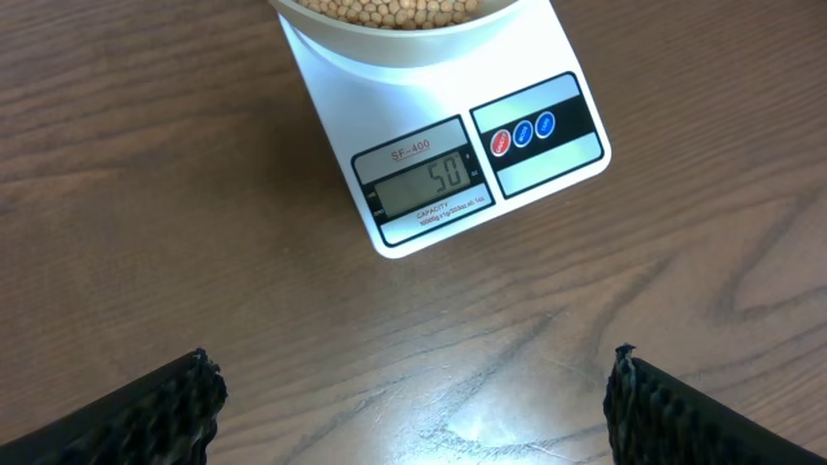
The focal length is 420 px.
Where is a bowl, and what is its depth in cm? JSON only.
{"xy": [383, 47], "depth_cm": 16.5}
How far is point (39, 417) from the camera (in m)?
0.23
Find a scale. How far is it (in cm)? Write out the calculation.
Pixel: (467, 134)
Endpoints: (331, 142), (569, 44)
Size in the image = √((569 - 331)² + (142 - 44)²) = 257 px
True size ≈ 14.9 cm
Distance = focal length · true size / size in the image = 420 · 14.9 / 257 = 24.4 cm
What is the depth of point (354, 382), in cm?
23.9
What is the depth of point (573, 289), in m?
0.25
